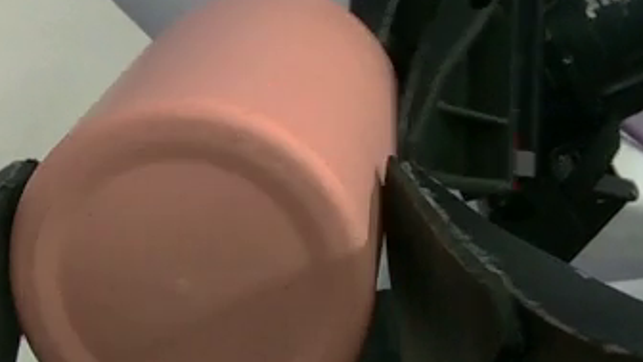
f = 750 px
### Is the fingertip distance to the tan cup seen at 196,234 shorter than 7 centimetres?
Yes

